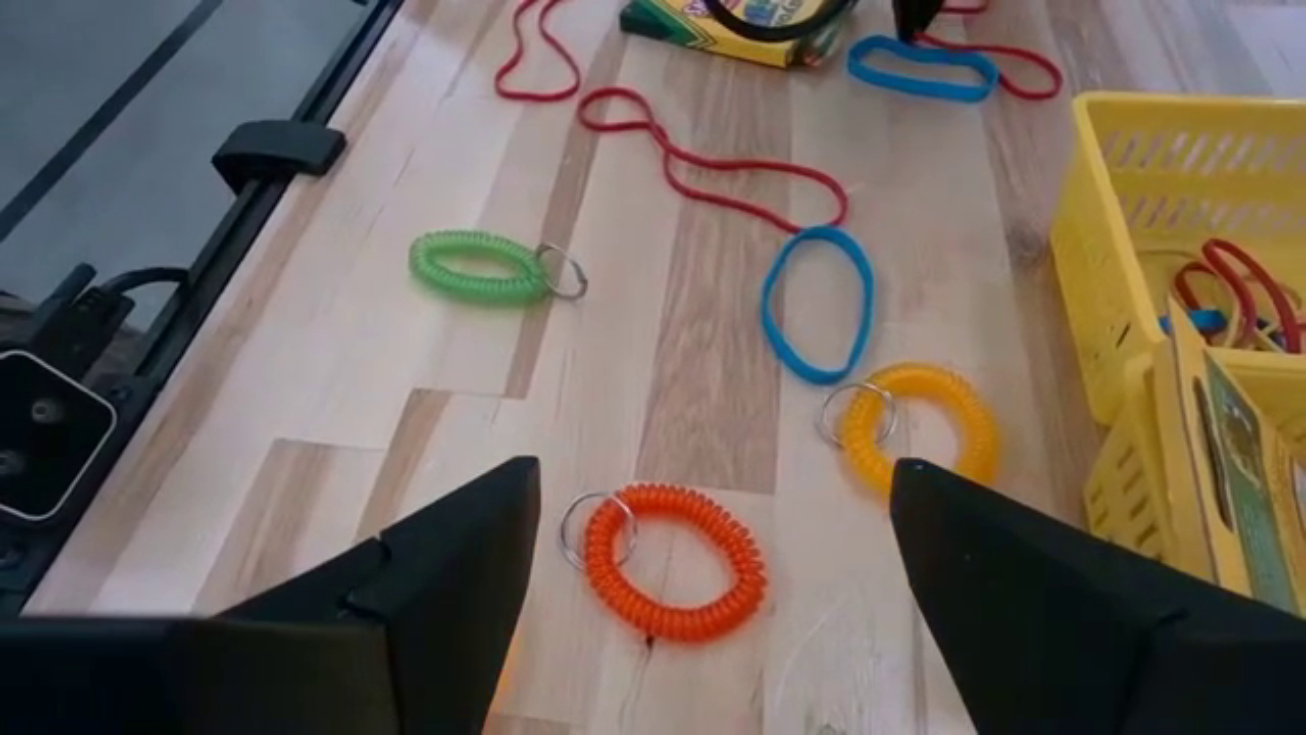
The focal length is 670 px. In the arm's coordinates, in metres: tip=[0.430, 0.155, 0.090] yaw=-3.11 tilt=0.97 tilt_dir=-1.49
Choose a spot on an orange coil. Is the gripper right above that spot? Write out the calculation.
Orange coil: pixel (672, 562)
Going straight down, the gripper lands at: (713, 629)
Gap right in the image ≈ -0.011 m
Gap up in the image ≈ 0.020 m
Image right, in the arm's axes = (cos(yaw), sin(yaw)) = (cos(-3.11), sin(-3.11)) = (-1.000, -0.032)
Image up, in the arm's axes = (-sin(yaw), cos(yaw)) = (0.032, -1.000)
Move = gap right × image right + gap up × image up = -0.011 × (-1.000, -0.032) + 0.020 × (0.032, -1.000) = (0.012, -0.020) m
Goal = tip + move = (0.430, 0.155) + (0.012, -0.020) = (0.442, 0.135) m
Length of the move = √(0.012² + (-0.020)²) = 0.023 m
Lined up (within 0.02 m)? 0.023 ≥ 0.02, so no
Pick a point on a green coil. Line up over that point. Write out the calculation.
Green coil: pixel (486, 268)
Going straight down, the gripper lands at: (713, 629)
Gap right in the image ≈ -0.086 m
Gap up in the image ≈ 0.143 m
Image right, in the arm's axes = (cos(yaw), sin(yaw)) = (cos(-3.11), sin(-3.11)) = (-1.000, -0.032)
Image up, in the arm's axes = (-sin(yaw), cos(yaw)) = (0.032, -1.000)
Move = gap right × image right + gap up × image up = -0.086 × (-1.000, -0.032) + 0.143 × (0.032, -1.000) = (0.091, -0.140) m
Goal = tip + move = (0.430, 0.155) + (0.091, -0.140) = (0.521, 0.015) m
Length of the move = √(0.091² + (-0.140)²) = 0.167 m
Lined up before moving (within 0.02 m)? 0.167 ≥ 0.02, so no
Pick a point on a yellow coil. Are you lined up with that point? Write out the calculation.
Yellow coil: pixel (923, 431)
Going straight down, the gripper lands at: (713, 629)
Gap right in the image ≈ 0.074 m
Gap up in the image ≈ 0.063 m
Image right, in the arm's axes = (cos(yaw), sin(yaw)) = (cos(-3.11), sin(-3.11)) = (-1.000, -0.032)
Image up, in the arm's axes = (-sin(yaw), cos(yaw)) = (0.032, -1.000)
Move = gap right × image right + gap up × image up = 0.074 × (-1.000, -0.032) + 0.063 × (0.032, -1.000) = (-0.072, -0.065) m
Goal = tip + move = (0.430, 0.155) + (-0.072, -0.065) = (0.358, 0.090) m
Length of the move = √((-0.072)² + (-0.065)²) = 0.097 m
Lined up (within 0.02 m)? 0.097 ≥ 0.02, so no
